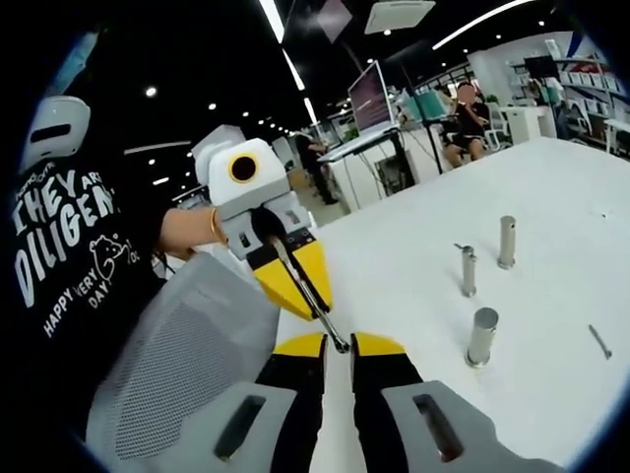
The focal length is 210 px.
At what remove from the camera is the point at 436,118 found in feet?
4.444

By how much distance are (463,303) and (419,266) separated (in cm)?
9.4

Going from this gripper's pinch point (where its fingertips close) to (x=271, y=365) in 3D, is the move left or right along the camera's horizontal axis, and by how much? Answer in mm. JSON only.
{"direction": "left", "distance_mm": 26}

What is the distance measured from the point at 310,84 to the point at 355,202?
11.447 feet

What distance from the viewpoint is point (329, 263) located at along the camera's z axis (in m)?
0.394

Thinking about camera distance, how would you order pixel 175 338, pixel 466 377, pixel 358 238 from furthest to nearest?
pixel 358 238 > pixel 175 338 > pixel 466 377

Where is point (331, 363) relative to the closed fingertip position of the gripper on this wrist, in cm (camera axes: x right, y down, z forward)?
(0.0, 7.3, 7.7)

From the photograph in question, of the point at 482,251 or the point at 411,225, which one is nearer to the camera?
the point at 482,251

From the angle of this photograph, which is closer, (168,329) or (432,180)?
(168,329)

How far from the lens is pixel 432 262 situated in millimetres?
268

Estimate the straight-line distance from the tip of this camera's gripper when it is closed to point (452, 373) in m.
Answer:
0.118

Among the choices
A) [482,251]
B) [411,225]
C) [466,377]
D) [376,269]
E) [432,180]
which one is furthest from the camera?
[432,180]

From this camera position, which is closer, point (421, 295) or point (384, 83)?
point (421, 295)

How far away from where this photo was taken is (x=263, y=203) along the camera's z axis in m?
0.193

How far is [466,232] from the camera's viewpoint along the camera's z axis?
284mm

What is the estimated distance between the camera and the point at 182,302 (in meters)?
0.225

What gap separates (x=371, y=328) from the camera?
0.222 meters

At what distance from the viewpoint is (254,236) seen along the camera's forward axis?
164mm

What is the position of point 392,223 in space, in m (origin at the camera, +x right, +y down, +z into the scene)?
(0.134, -0.036, 0.422)

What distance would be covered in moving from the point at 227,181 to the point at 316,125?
4.980 meters

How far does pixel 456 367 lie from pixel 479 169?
21.32 inches

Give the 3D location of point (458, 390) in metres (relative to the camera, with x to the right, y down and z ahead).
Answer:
(0.108, 0.125, 0.114)

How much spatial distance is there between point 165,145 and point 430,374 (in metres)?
4.992

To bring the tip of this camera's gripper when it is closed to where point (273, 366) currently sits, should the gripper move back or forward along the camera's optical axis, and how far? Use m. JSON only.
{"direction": "back", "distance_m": 0.056}

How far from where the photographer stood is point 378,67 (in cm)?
47.4

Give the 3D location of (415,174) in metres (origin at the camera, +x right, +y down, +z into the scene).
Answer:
(0.896, -0.670, 1.928)

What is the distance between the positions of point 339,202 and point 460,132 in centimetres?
222.5
